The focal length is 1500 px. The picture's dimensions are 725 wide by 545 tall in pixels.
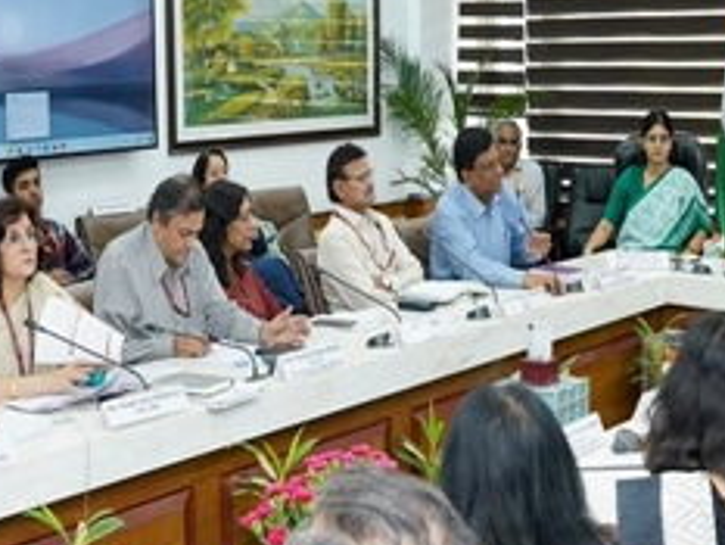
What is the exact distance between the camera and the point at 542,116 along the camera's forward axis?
823 centimetres

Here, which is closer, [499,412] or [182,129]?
[499,412]

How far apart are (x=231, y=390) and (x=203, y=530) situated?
0.33 m

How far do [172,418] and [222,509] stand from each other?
31cm

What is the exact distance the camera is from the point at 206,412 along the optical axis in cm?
335

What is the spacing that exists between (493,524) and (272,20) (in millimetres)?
5859

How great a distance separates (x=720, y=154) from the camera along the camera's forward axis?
7.22 meters

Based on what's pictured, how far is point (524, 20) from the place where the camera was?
327 inches

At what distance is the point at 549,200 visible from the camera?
7970 millimetres

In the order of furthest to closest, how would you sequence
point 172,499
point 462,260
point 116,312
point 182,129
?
point 182,129 > point 462,260 > point 116,312 > point 172,499

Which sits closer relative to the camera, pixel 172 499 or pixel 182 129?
pixel 172 499

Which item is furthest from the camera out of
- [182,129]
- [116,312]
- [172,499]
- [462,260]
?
[182,129]

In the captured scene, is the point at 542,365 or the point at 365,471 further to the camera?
the point at 542,365

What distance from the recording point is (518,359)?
14.8ft

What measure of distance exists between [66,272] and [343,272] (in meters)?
1.52

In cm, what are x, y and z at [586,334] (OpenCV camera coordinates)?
(73, 20, 489)

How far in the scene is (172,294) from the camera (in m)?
4.21

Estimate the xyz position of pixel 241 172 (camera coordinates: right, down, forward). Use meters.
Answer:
(-0.59, -0.48, 7.39)

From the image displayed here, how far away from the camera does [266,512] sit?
278cm

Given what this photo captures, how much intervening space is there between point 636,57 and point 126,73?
2.73 metres

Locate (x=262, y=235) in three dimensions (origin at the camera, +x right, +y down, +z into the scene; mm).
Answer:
(-421, -155, 6351)

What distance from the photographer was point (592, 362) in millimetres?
4938

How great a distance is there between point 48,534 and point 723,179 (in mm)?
4912
